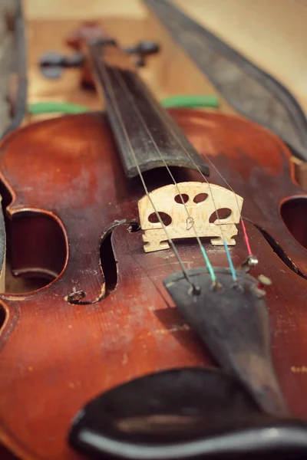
Operator: How far does the violin bridge at pixel (189,214) extend at its longest? Reply in plain English.
Robot: That's around 0.049m.
Operator: Looking at this photo, what's the depth of the violin bridge at pixel (189,214)? Reply in plain English.
Robot: 0.346m or so.
Operator: Let me know the depth of the f-hole at pixel (110,257). Reply in plain English.
Robot: The f-hole at pixel (110,257) sits about 0.368m away.
